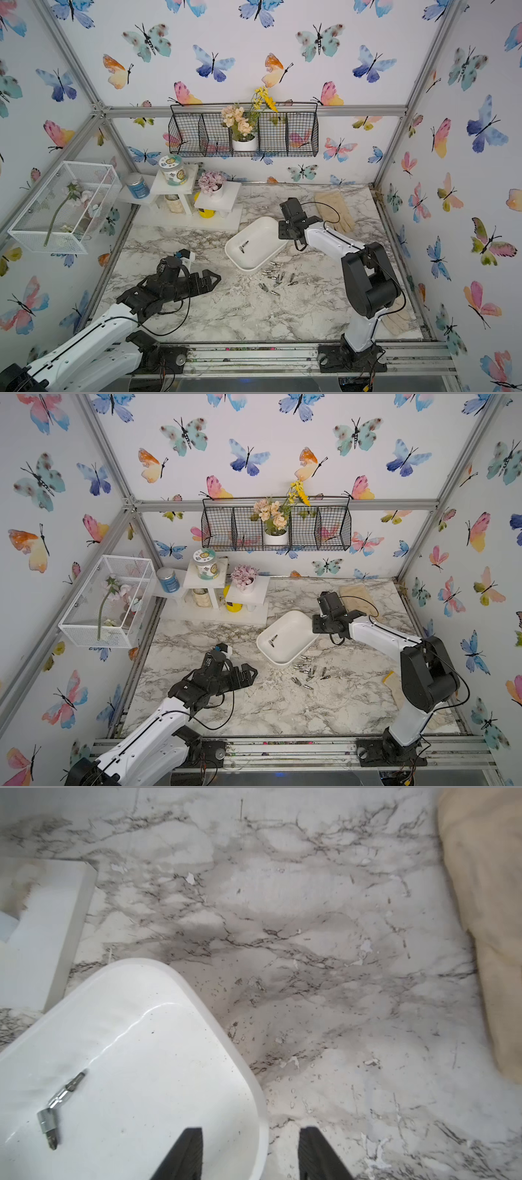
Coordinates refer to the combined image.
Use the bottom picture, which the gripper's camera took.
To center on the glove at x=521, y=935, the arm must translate right.
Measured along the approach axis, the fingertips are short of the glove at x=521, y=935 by 131 millimetres.
